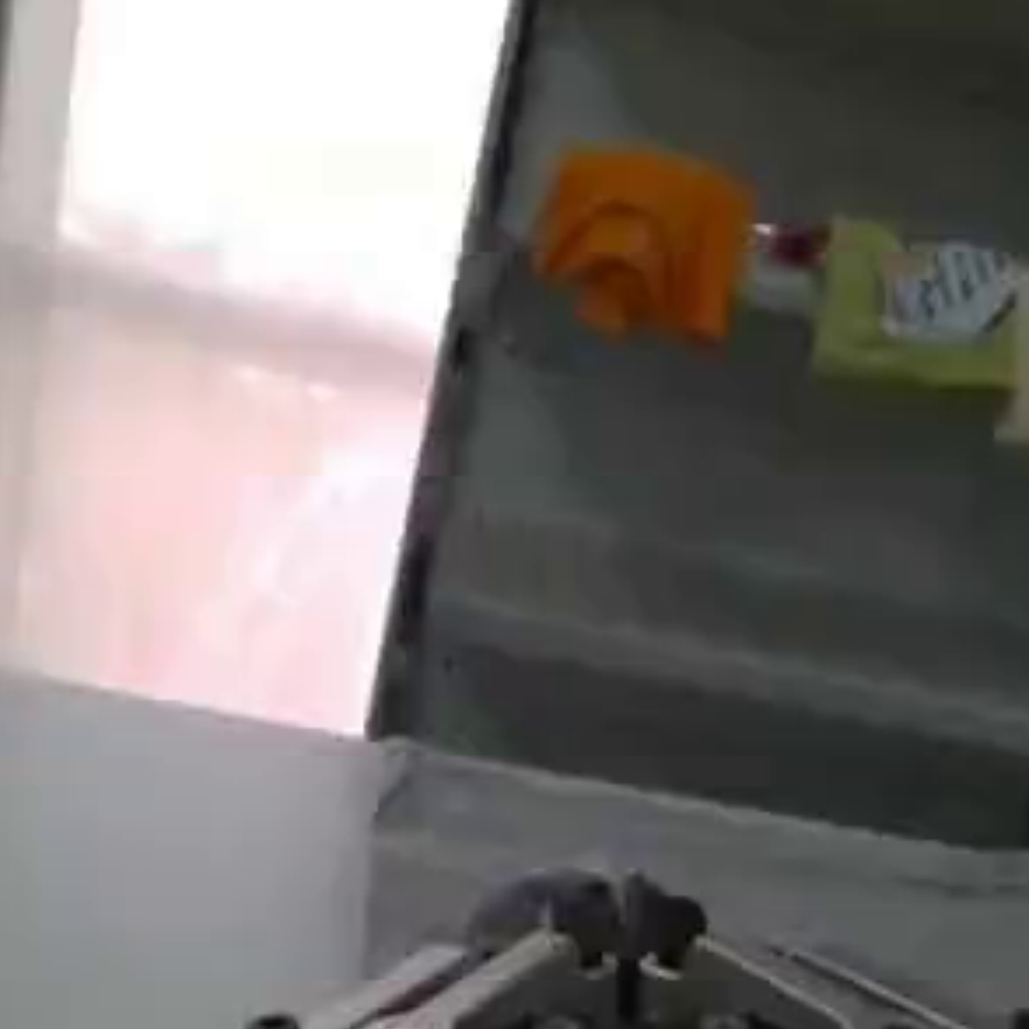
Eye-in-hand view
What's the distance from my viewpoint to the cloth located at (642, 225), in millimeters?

About 1004 mm from the camera.

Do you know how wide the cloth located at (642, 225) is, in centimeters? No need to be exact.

Best guess: 18 cm.

